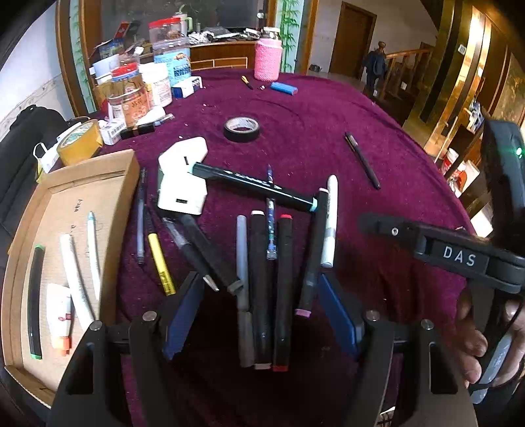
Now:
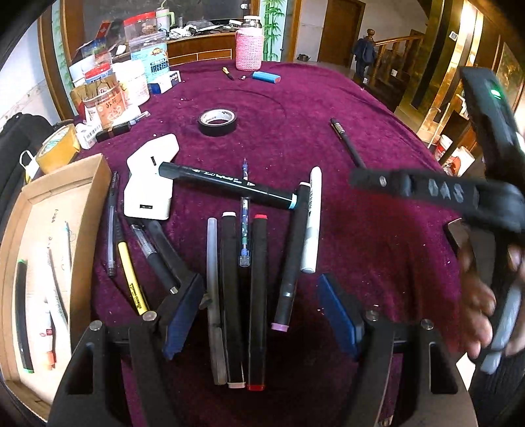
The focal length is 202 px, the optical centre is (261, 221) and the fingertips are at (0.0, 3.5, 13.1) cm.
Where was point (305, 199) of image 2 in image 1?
[324, 203]
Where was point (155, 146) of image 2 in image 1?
[184, 147]
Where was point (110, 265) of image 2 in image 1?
[140, 254]
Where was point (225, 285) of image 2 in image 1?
[254, 275]
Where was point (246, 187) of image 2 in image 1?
[273, 190]
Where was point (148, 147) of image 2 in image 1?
[178, 148]
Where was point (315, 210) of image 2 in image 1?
[333, 213]
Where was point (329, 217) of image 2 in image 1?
[344, 219]
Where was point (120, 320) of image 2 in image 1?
[148, 306]
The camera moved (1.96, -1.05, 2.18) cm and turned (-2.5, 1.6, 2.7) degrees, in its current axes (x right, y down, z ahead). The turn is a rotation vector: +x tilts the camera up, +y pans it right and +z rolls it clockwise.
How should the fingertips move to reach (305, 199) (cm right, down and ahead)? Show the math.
In image 1: (324, 203)
Lens distortion: too large to triangulate
Depth by eye ≈ 19.7 cm
Right of the camera = (x - centre x) × depth / focal length = (305 - 261) × 19.7 / 202 = 4.3 cm
Down from the camera = (y - centre y) × depth / focal length = (199 - 221) × 19.7 / 202 = -2.1 cm
Offset = (right, down, depth) - fingertips = (4.3, -2.1, 19.7) - (0.0, 3.5, 13.1) = (4.3, -5.6, 6.6) cm
Would closing now pinch that exact spot? no
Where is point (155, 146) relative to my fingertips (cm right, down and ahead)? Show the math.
In image 1: (184, 147)
Lens distortion: too large to triangulate
Depth by eye ≈ 20.5 cm
Right of the camera ≈ -12.7 cm
Down from the camera ≈ -8.9 cm
Offset = (right, down, depth) - fingertips = (-12.7, -8.9, 20.5) - (0.0, 3.5, 13.1) = (-12.7, -12.4, 7.4) cm
Would closing now pinch that exact spot? no
